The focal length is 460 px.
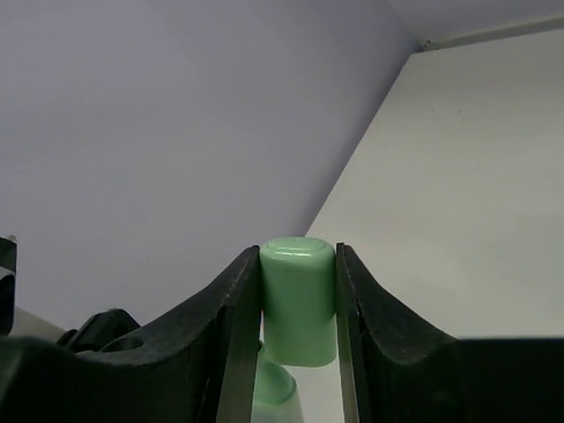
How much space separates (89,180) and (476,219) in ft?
1.606

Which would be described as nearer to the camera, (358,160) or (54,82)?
(54,82)

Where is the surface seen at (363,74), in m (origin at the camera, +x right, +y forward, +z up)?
(0.143, 0.787, 0.240)

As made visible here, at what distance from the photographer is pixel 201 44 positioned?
65.0 cm

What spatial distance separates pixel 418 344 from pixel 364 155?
0.699 metres

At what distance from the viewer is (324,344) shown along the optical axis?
146 mm

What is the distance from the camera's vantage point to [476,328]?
0.447m

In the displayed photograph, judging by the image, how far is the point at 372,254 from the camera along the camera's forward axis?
2.022 ft

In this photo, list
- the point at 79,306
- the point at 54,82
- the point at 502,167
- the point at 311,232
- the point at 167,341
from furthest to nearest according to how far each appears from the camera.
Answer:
the point at 311,232 → the point at 79,306 → the point at 54,82 → the point at 502,167 → the point at 167,341

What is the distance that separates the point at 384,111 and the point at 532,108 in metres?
0.278

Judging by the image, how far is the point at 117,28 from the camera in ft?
1.959

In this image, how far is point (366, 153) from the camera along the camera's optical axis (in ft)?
2.462

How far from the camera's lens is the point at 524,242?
0.455 meters

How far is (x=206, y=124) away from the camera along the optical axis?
2.211ft

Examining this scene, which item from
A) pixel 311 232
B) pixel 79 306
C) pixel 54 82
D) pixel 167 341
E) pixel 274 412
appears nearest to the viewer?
pixel 167 341

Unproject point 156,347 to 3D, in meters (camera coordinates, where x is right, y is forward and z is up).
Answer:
(-0.020, 0.075, -0.022)

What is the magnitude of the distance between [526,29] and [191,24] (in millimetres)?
479

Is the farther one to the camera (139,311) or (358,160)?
(358,160)

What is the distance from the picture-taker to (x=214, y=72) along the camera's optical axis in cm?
66.6

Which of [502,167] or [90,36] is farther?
[90,36]

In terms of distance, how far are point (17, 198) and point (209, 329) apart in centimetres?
58.4

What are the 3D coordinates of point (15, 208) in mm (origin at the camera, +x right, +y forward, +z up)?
(-325, 580, 4)

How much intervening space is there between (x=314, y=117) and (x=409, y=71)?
0.194 meters
